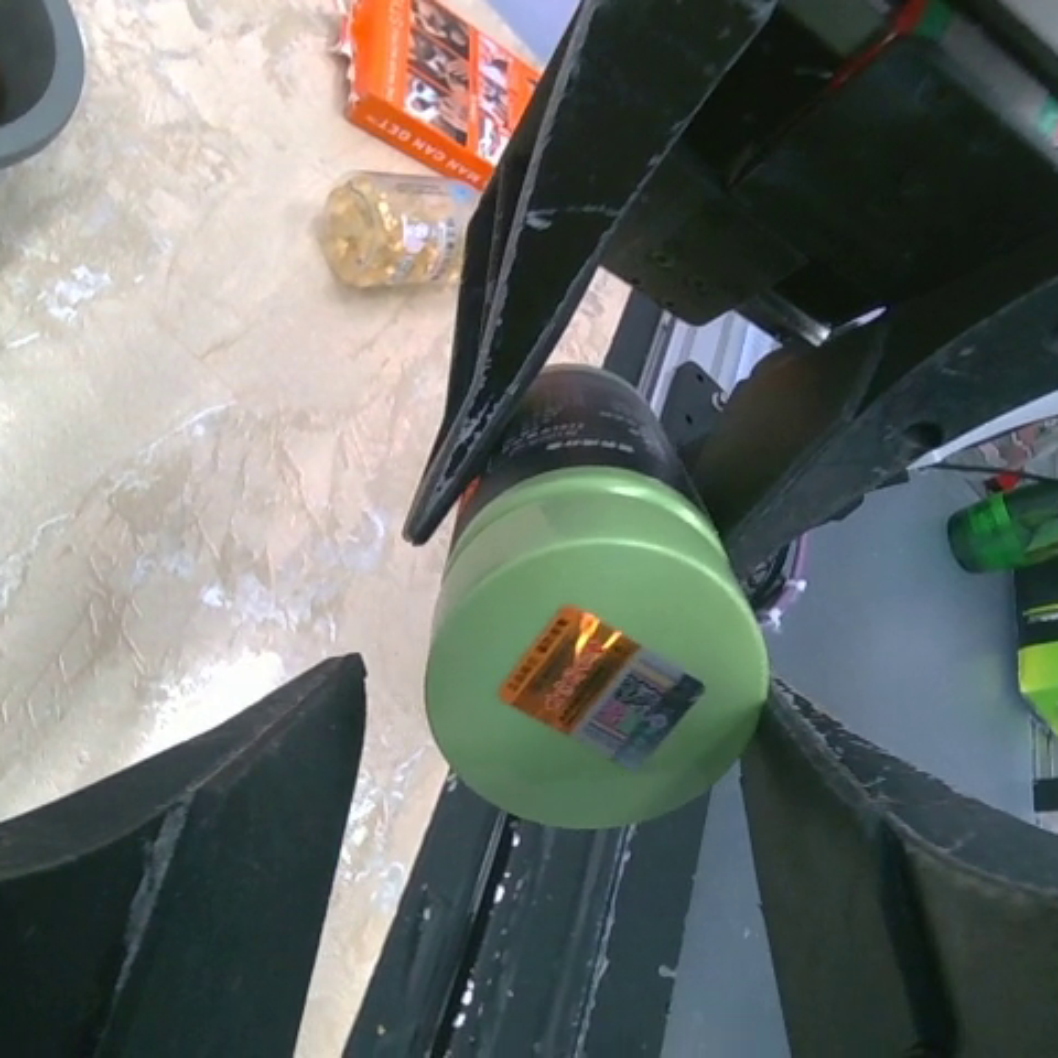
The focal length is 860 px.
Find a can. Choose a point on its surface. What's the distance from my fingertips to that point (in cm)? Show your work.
Where the fingertips would meet: pixel (546, 678), depth ≈ 14.8 cm
Can: pixel (596, 682), depth ≈ 12.4 cm
Ahead = object depth − fingertip depth = 12.4 − 14.8 = -2.4 cm
Right of the fingertips ≈ 0.9 cm
Down from the fingertips ≈ -0.3 cm
Total distance = √(ahead² + right² + down²) = √((-2.4)² + 0.9² + (-0.3)²) = 2.6 cm
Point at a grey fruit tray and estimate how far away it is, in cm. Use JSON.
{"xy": [29, 38], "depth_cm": 28.7}
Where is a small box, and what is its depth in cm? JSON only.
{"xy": [439, 89], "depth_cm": 46.4}
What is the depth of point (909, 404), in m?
0.15
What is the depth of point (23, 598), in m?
0.28
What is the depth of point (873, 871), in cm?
8.0
